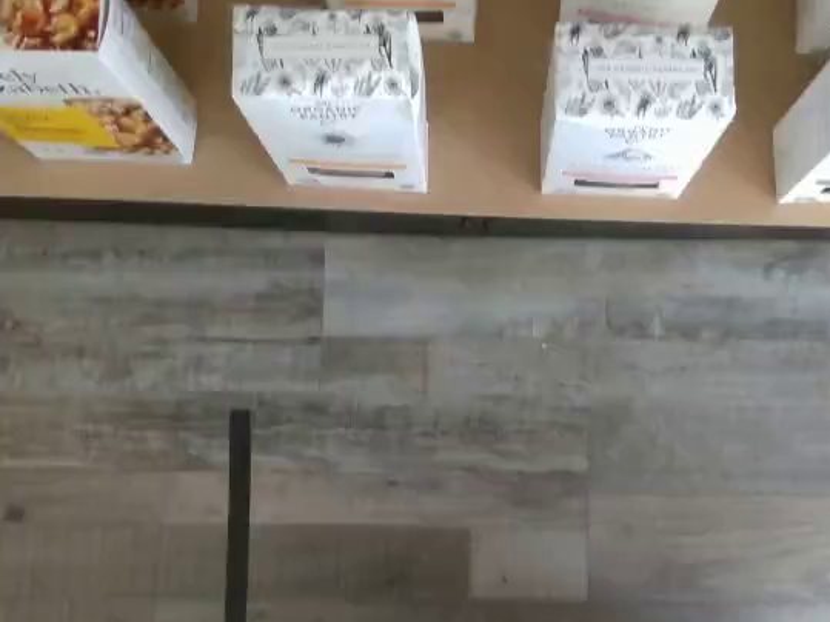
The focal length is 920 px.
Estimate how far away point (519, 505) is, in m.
0.840
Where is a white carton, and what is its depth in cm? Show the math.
Position in the image: (327, 80)
Opposite edges: (233, 95), (424, 102)
Apparent size = √((424 - 233)² + (102 - 95)²) = 191 px
Physical size ≈ 12.7 cm
Distance = focal length × physical size / apparent size = 920 × 12.7 / 191 = 61.2 cm
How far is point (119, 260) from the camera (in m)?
0.862
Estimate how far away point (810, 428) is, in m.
0.853
